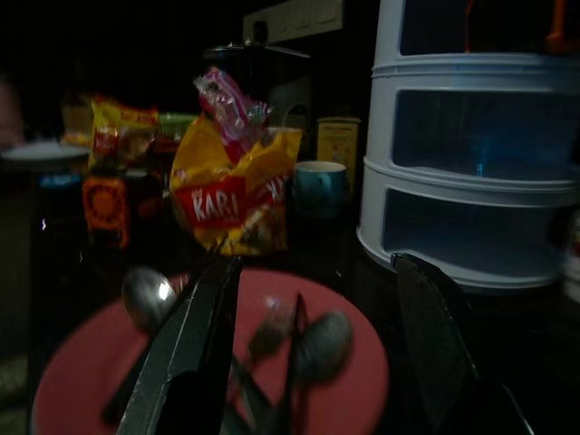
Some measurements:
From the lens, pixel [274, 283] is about 0.34 meters away.
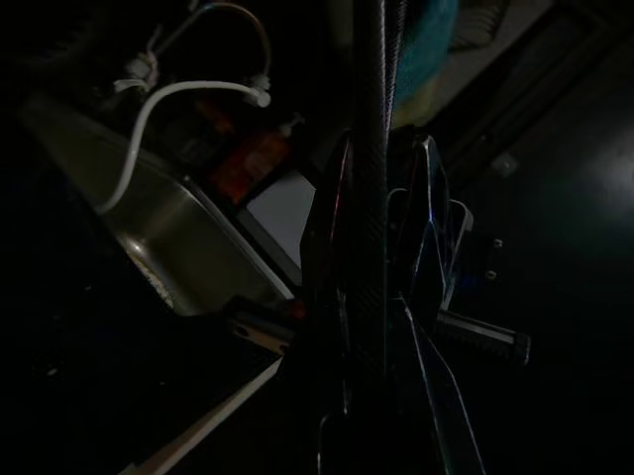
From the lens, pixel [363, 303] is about 0.07 meters away.
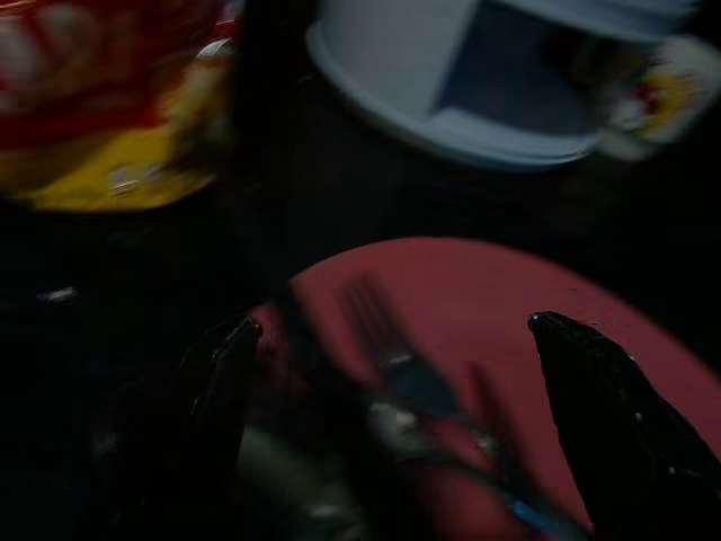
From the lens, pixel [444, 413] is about 0.15 meters away.
